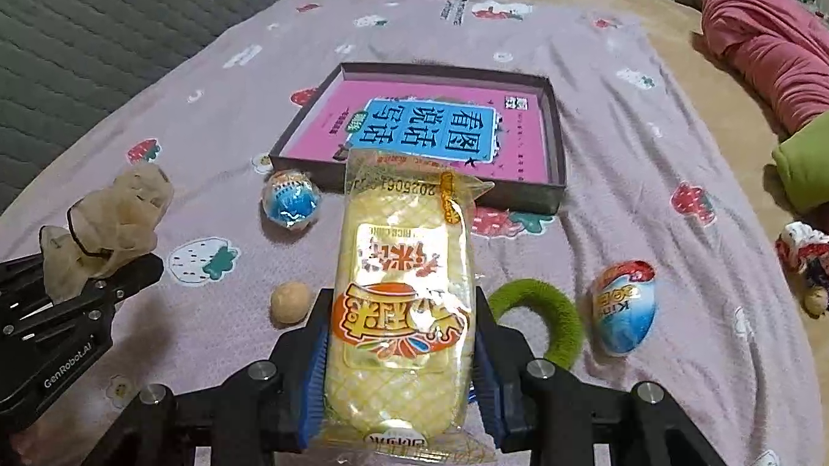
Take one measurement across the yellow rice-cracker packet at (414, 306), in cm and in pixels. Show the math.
Real span ≈ 3.9 cm
Endpoints: (332, 306), (474, 306)
Apparent span = 474 - 332 = 142 px
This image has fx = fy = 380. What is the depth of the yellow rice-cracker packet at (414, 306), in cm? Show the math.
Depth = focal length * real span / apparent span = 380 * 3.9 / 142 = 10.4 cm
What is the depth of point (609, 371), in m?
0.213
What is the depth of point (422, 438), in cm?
7.8
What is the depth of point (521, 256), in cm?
30.3
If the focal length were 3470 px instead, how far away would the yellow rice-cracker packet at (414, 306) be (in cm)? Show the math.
Depth = focal length * real span / apparent span = 3470 * 3.9 / 142 = 95.3 cm
